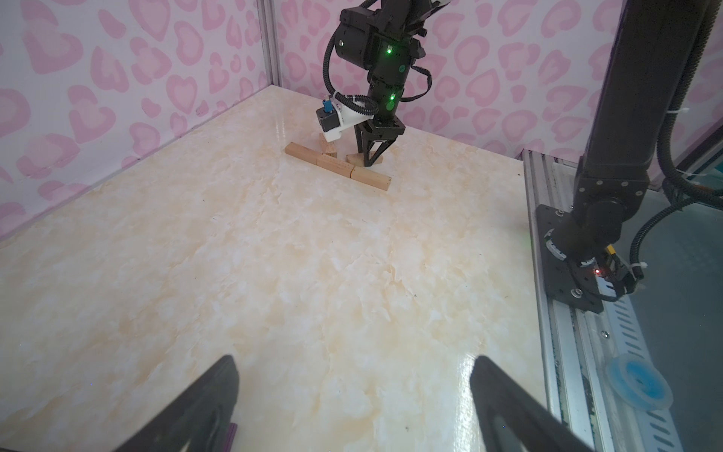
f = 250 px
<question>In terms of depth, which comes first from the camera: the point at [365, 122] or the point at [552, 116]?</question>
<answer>The point at [365, 122].</answer>
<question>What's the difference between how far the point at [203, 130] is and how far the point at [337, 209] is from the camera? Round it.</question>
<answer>12 centimetres.</answer>
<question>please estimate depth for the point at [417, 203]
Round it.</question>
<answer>47 centimetres.</answer>
